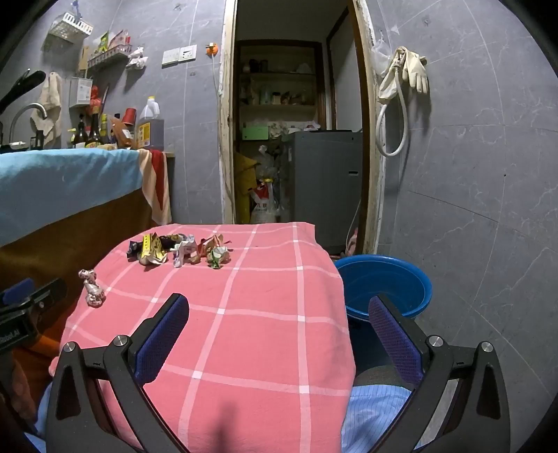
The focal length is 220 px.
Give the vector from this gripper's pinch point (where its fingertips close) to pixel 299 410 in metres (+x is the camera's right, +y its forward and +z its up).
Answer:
(0.019, 0.014, -0.124)

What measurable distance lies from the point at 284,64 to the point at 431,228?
2.130m

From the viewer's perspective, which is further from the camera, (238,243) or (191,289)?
(238,243)

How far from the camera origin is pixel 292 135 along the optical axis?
4.003 ft

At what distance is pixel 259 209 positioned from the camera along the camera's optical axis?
6.091 feet

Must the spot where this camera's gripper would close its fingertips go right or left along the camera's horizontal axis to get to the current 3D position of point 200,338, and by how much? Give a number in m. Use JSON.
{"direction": "left", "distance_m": 0.090}

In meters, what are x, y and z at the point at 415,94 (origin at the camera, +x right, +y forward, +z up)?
(0.618, 0.659, 0.617)

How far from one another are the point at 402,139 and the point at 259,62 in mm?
1814

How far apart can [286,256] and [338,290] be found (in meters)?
0.114

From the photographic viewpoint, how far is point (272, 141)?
68.54 inches

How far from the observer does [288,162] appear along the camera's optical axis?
4.605 ft

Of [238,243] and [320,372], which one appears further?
[238,243]

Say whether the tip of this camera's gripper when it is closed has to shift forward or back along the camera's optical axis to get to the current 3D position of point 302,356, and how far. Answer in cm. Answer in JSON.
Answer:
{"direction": "forward", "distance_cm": 7.7}

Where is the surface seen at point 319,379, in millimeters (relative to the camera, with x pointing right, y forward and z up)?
(43, 178, -151)

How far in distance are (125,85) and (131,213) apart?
2.512 feet

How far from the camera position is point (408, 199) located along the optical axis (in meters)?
0.865

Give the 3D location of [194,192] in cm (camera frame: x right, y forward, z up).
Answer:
(-36.5, 89.3, 17.6)

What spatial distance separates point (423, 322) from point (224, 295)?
900 mm

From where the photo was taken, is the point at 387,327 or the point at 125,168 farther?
the point at 125,168

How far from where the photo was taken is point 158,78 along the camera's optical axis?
0.690 metres

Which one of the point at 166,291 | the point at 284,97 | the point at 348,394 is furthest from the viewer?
the point at 284,97

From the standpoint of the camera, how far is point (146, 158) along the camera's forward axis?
1.861ft

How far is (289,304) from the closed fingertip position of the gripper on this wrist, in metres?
0.165

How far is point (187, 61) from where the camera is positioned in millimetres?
681

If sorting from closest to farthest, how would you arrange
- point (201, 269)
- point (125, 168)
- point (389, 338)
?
point (389, 338) → point (201, 269) → point (125, 168)

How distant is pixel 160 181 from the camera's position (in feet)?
2.253

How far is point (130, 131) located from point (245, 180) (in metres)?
1.145
